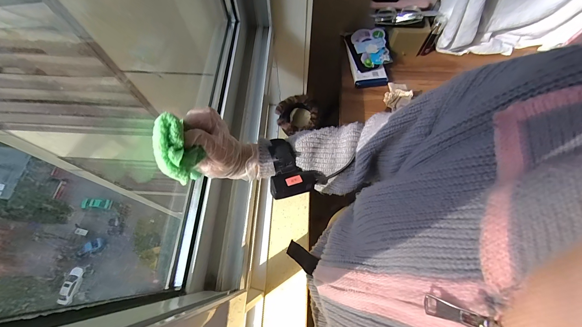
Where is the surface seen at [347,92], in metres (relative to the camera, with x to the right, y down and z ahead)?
(0.198, -0.249, 0.878)

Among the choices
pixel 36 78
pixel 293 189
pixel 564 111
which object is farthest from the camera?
pixel 36 78

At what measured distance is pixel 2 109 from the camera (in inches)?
62.44

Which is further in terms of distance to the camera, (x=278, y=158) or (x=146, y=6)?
(x=146, y=6)

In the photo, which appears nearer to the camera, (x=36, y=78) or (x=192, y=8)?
(x=192, y=8)

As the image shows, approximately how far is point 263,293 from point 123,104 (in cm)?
138.6

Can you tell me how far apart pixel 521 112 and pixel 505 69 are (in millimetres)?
68

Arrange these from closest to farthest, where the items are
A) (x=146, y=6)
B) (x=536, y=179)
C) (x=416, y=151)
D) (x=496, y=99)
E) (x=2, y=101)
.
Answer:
(x=536, y=179) < (x=496, y=99) < (x=416, y=151) < (x=146, y=6) < (x=2, y=101)

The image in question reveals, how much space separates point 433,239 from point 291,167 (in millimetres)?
242

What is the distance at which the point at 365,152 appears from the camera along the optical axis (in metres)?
0.348

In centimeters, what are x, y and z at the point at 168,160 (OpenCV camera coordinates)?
(-13.4, -0.4, 27.4)

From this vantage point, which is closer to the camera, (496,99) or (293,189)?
(496,99)

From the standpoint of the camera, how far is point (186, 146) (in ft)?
0.969

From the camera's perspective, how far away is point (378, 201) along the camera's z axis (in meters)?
0.259

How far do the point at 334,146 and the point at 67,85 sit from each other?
66.21 inches

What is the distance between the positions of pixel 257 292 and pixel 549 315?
28.75 inches

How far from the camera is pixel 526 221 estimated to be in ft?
0.428

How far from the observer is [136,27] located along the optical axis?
3.110 feet

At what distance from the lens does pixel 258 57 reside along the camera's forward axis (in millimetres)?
661

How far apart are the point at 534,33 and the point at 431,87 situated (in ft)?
1.387

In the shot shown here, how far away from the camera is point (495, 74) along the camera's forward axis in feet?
0.724

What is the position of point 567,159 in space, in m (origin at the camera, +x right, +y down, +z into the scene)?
(0.150, -0.002, 0.137)

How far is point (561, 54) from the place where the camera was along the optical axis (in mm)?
183
